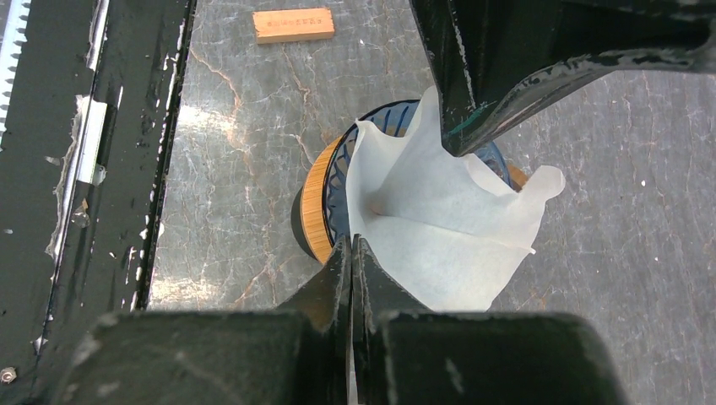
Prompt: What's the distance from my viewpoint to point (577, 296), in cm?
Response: 42.6 cm

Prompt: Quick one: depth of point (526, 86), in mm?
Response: 98 mm

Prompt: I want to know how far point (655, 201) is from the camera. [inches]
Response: 18.4 in

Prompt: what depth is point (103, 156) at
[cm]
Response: 30.7 cm

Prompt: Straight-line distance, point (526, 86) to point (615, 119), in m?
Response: 0.466 m

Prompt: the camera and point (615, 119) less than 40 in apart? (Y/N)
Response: Y

